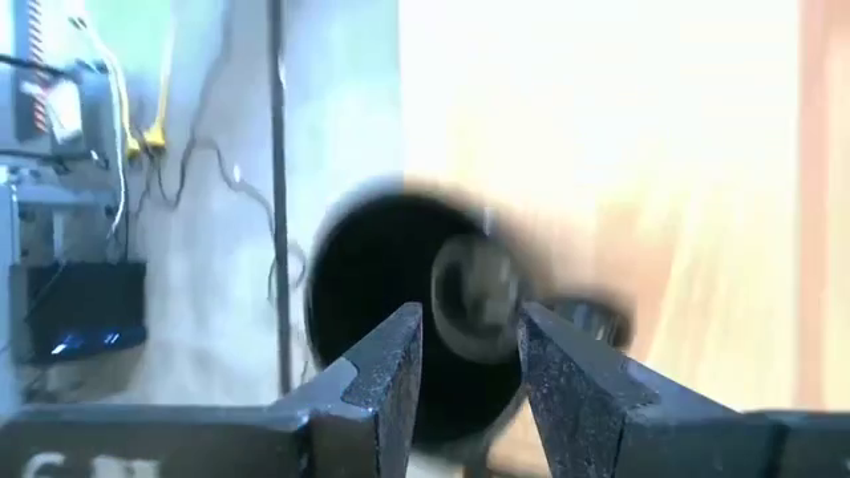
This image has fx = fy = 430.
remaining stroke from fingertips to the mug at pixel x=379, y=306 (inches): 4.0
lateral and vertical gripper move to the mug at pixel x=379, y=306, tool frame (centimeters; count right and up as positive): (-3.6, -5.1)
